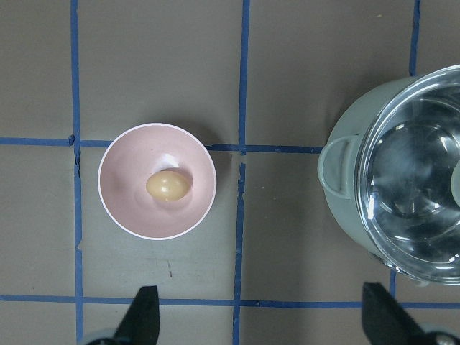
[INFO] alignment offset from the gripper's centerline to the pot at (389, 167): 197 mm to the right, then 33 mm up
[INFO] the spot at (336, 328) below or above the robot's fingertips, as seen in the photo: Below
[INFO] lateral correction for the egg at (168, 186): Left
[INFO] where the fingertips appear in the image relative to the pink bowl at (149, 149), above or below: Below
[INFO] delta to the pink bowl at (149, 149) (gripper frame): 132 mm to the left, then 57 mm up, then 318 mm forward
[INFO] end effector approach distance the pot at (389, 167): 296 mm
